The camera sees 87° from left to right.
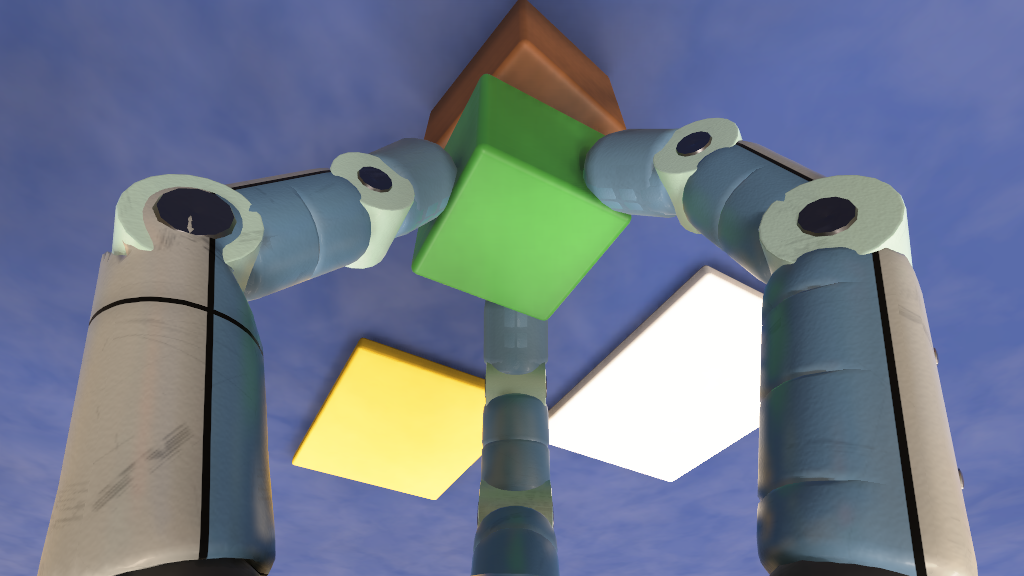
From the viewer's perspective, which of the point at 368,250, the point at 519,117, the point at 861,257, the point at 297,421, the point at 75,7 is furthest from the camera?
the point at 297,421

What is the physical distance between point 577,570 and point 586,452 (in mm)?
214

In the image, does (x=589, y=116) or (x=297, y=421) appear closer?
(x=589, y=116)

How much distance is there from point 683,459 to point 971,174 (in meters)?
0.21

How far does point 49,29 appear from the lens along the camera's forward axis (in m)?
0.17

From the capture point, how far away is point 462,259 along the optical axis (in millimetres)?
130

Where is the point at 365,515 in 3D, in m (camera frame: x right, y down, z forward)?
(-0.110, 0.171, 0.406)

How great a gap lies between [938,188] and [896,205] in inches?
7.35

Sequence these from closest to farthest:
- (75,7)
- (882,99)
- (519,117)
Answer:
(519,117), (75,7), (882,99)

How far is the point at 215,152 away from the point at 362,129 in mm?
57

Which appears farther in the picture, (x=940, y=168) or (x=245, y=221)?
(x=940, y=168)

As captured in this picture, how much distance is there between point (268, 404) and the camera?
0.31 meters

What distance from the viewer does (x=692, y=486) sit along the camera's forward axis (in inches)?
14.80

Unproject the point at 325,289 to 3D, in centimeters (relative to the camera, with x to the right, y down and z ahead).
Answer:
(-8.6, 0.1, 24.8)

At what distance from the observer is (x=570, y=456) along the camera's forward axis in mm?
348

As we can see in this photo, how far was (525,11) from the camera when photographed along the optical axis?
154 mm

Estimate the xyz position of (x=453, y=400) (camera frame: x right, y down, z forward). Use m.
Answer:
(-0.032, 0.061, 0.293)

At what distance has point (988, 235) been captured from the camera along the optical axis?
22.7 cm

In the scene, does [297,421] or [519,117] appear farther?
[297,421]

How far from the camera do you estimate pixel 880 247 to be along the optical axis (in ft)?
0.22

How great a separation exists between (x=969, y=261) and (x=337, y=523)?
425 mm

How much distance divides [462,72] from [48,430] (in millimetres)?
342

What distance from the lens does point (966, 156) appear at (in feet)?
0.66
